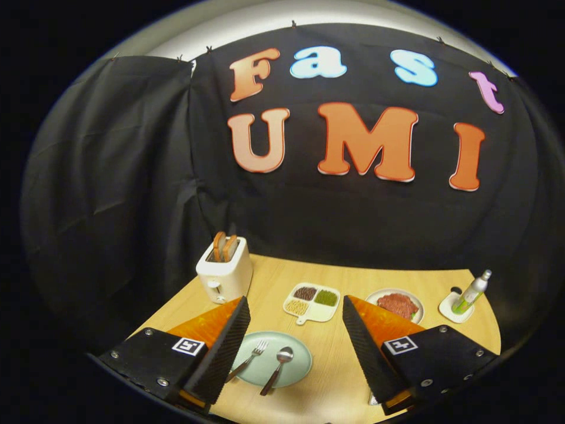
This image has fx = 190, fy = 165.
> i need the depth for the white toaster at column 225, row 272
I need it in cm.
49 cm
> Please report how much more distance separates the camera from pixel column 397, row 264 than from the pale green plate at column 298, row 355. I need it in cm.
37 cm
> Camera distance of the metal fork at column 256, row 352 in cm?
36 cm
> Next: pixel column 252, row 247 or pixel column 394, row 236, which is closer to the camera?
pixel column 394, row 236
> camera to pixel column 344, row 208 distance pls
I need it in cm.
73 cm
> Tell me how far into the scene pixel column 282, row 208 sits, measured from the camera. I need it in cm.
87 cm
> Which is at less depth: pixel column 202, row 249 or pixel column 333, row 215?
pixel column 333, row 215
